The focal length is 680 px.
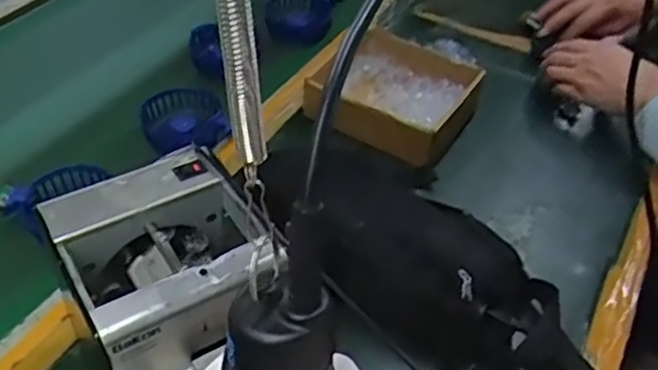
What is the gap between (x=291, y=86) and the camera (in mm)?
704

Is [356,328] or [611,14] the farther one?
[611,14]

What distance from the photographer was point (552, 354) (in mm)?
518

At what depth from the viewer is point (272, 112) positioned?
0.726 metres

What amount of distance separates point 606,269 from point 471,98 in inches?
7.72

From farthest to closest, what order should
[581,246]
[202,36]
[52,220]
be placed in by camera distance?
[202,36] > [581,246] > [52,220]

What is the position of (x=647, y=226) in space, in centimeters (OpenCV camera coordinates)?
(23.5, 3.0, 50.0)

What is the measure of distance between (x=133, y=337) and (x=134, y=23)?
502 mm

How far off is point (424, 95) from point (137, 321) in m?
0.403

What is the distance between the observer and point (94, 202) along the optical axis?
17.38 inches

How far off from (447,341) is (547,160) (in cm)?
21.6

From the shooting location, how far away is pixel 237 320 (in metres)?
0.237

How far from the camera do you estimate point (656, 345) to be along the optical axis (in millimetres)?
803

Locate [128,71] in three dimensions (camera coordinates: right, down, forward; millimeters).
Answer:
(-218, -124, 738)

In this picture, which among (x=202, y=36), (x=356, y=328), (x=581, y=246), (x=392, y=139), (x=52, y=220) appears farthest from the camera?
(x=202, y=36)

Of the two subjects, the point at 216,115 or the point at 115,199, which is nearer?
the point at 115,199

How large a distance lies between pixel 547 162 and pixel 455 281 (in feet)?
0.650

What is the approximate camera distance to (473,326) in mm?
513

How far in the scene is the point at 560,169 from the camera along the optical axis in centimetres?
62.0

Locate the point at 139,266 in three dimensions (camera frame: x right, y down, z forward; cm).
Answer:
(-12.3, 5.3, 44.1)

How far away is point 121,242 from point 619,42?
457 millimetres

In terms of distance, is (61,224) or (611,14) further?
(611,14)

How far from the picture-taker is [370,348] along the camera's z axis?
0.516m
